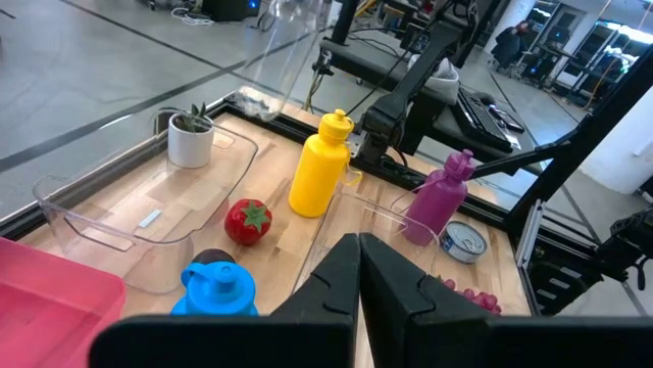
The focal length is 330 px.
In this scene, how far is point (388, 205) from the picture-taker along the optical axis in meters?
0.70

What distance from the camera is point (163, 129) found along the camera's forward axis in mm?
603

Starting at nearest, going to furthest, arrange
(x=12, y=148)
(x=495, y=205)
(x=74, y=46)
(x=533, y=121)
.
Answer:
(x=495, y=205) < (x=12, y=148) < (x=74, y=46) < (x=533, y=121)

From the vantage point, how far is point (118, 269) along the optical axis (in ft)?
1.27

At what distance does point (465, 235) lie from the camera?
650mm

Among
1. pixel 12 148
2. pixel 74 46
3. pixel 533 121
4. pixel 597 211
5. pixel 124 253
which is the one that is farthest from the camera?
pixel 533 121

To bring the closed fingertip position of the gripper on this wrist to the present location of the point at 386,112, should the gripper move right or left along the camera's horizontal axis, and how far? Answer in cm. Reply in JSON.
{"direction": "right", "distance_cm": 11.1}

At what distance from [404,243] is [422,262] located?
0.160ft

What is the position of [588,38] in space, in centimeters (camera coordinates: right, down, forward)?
(356.0, -204.1, 449.1)

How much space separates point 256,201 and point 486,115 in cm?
97.2

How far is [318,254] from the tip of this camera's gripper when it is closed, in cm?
43.1

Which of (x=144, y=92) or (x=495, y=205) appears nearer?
(x=495, y=205)

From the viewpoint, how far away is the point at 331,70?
3.749 feet

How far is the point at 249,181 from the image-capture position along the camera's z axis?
24.36 inches

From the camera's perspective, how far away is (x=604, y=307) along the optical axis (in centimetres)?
207.4

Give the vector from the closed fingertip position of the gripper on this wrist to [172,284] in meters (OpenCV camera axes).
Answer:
(-0.202, 0.100, 0.293)

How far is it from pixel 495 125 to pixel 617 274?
0.54 meters

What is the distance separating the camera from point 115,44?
2.87 metres

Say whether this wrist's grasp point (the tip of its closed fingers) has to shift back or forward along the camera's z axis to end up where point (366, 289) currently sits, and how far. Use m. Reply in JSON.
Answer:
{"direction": "back", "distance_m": 0.019}

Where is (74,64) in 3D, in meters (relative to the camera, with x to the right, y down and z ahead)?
(-1.886, -0.905, 2.425)

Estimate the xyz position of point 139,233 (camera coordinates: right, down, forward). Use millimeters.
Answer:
(-262, 64, 454)

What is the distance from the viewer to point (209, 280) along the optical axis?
0.22 m

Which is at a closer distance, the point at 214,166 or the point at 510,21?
the point at 214,166

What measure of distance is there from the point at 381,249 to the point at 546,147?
2.357ft

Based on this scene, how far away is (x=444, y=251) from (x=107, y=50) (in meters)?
3.22

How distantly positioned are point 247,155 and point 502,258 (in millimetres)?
568

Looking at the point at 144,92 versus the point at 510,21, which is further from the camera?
the point at 510,21
